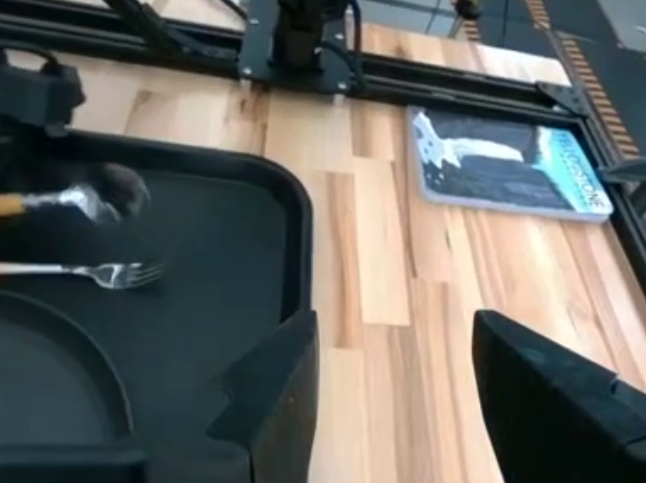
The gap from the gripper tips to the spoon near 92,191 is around 0.415 m.
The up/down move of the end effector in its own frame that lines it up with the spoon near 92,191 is 0.069 m down.
